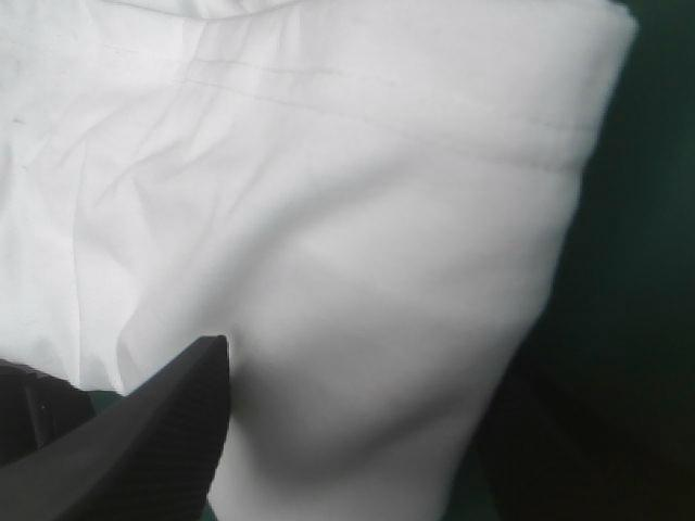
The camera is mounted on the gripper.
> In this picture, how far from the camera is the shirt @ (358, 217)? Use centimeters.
10.1 cm
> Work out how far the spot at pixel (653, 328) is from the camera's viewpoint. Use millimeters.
93 mm
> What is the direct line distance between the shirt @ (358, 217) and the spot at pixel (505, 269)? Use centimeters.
2.8 cm
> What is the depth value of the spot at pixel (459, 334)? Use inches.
3.7 in
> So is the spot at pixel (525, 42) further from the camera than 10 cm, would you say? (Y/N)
N
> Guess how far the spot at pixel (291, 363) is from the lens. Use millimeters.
111 mm
